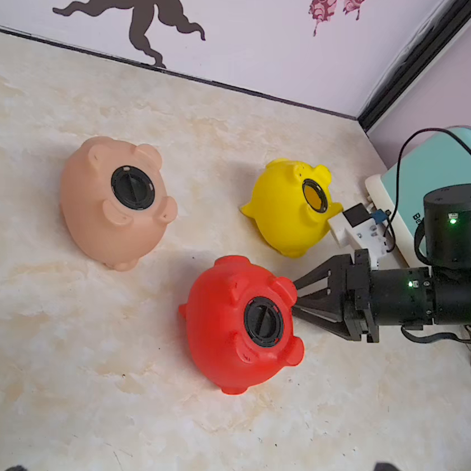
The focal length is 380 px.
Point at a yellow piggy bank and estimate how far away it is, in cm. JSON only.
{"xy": [291, 207], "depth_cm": 46.2}
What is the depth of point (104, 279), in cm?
39.6
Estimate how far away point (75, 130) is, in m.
0.485
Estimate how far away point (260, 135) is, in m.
0.660
